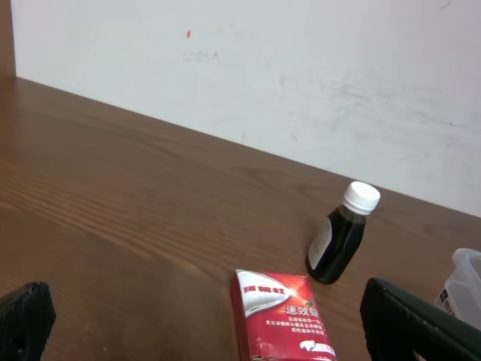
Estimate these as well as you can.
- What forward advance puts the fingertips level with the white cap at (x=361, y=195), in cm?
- 20.1cm
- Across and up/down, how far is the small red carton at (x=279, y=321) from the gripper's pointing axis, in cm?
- 6.3cm to the right / 13.8cm down
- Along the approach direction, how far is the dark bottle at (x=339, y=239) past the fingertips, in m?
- 0.199m
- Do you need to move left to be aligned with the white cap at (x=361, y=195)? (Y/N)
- N
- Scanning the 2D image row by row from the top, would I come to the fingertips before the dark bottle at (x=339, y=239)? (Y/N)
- N
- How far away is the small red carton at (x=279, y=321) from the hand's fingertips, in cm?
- 18.7cm
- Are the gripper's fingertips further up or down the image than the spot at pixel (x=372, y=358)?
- up
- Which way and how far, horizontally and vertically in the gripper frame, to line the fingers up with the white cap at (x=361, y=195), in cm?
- 15.4cm to the right / 7.5cm down
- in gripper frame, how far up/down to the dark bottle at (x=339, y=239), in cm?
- 12.5cm down
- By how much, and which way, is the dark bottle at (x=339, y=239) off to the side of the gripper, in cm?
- 14.1cm to the right
